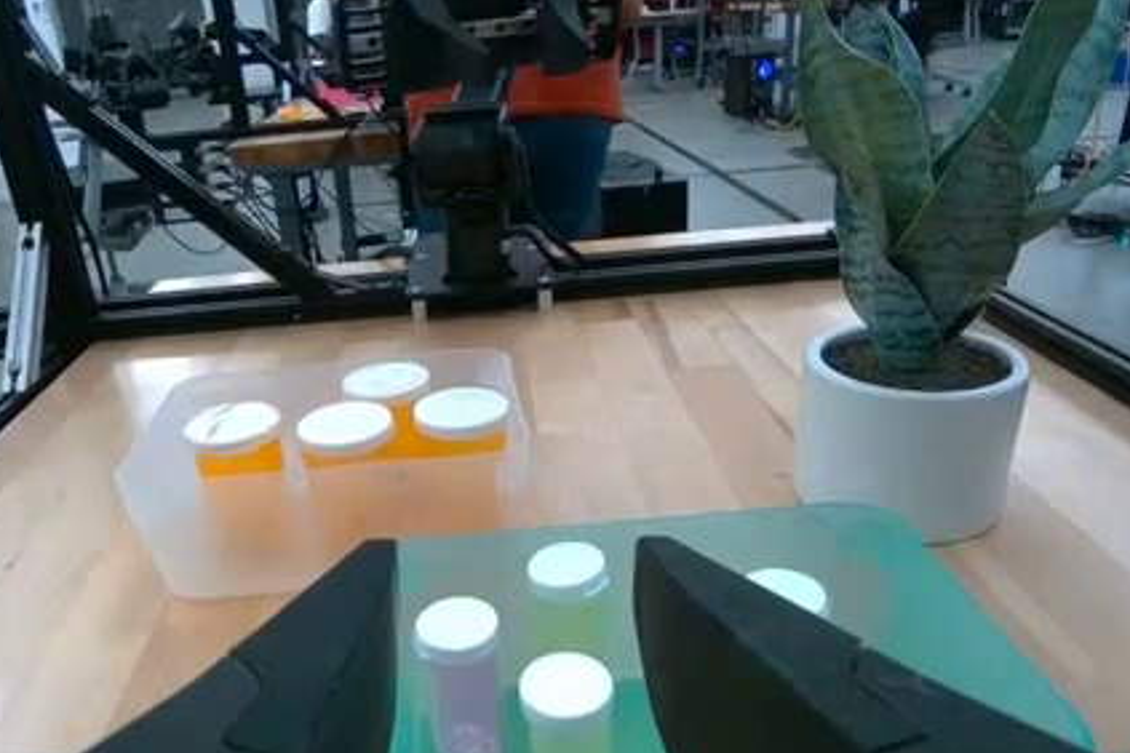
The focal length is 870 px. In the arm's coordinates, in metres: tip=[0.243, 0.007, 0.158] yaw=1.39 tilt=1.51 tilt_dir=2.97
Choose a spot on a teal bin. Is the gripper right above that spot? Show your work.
Teal bin: at (933, 650)
Going straight down, the gripper lands: below the picture
Error right in the picture ≈ 0.120 m
Error up in the picture ≈ 0.110 m
Picture right, in the arm's axes = (cos(yaw), sin(yaw)) = (cos(1.39), sin(1.39)) = (0.180, 0.984)
Picture up, in the arm's axes = (-sin(yaw), cos(yaw)) = (-0.984, 0.180)
Move = error right × picture right + error up × picture up = 0.120 × (0.180, 0.984) + 0.110 × (-0.984, 0.180) = (-0.087, 0.138) m
Goal = tip + move = (0.243, 0.007) + (-0.087, 0.138) = (0.156, 0.145) m
Distance to move = √((-0.087)² + 0.138²) = 0.163 m
Lined up (within 0.02 m)? 0.163 ≥ 0.02, so no
